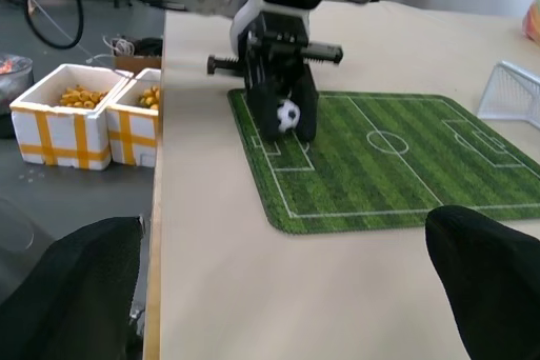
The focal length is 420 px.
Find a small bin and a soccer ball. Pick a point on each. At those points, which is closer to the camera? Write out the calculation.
Small bin: pixel (60, 136), depth ≈ 147.6 cm
Soccer ball: pixel (287, 111), depth ≈ 30.2 cm
Depths: 30.2 < 147.6
Closer to the camera: soccer ball
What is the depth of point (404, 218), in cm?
25.3
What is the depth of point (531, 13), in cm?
72.3
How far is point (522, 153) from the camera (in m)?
0.348
